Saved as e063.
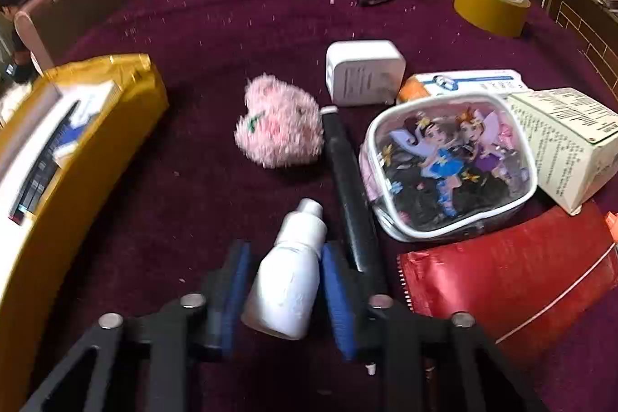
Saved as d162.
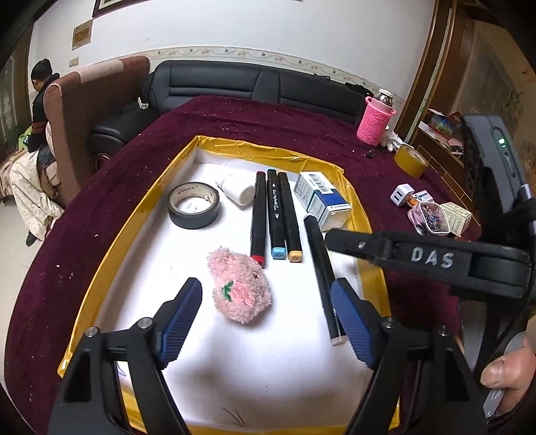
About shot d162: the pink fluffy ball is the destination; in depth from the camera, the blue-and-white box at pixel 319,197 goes closer
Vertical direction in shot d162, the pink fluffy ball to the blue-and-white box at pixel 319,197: up.
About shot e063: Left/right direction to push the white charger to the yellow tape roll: right.
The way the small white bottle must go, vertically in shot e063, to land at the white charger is up.
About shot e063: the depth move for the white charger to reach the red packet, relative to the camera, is closer
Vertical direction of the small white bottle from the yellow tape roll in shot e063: down
